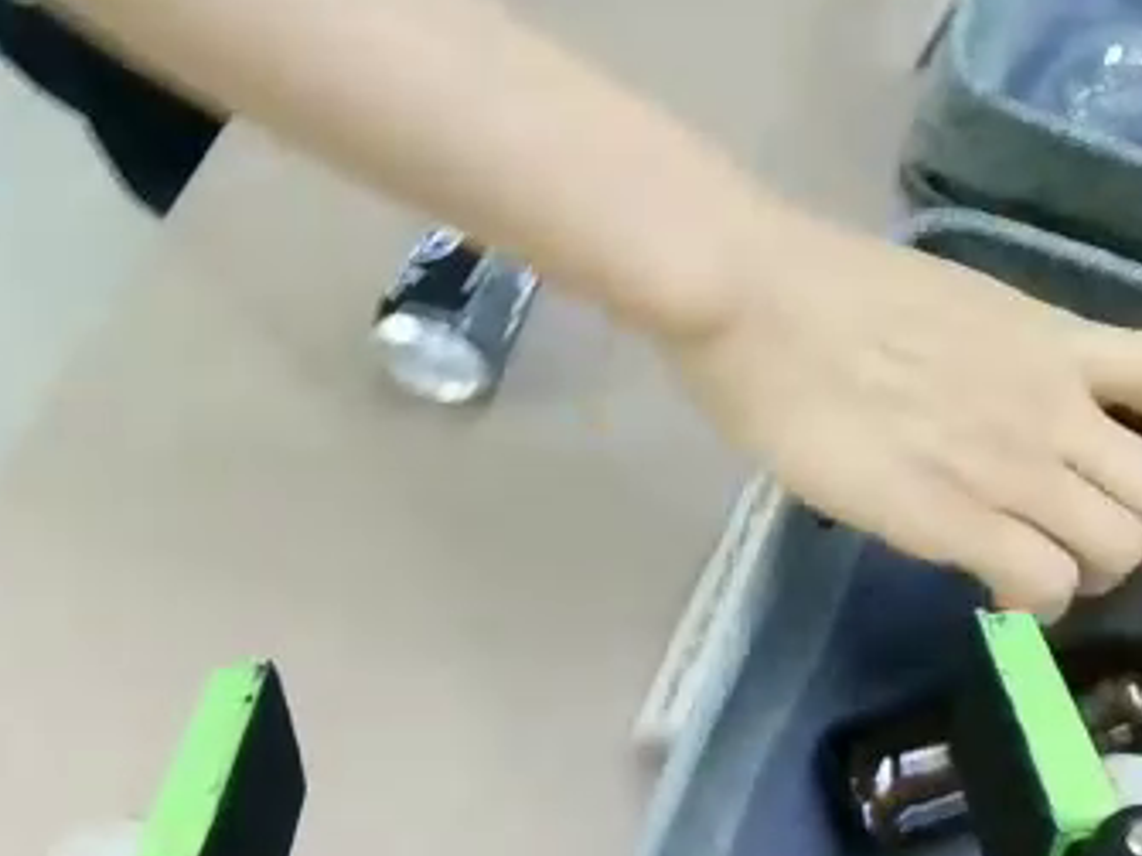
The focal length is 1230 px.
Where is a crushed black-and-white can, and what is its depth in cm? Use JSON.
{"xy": [455, 305], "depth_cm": 47.1}
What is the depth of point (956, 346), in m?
0.300
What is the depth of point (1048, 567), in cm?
28.6
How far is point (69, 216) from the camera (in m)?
1.765
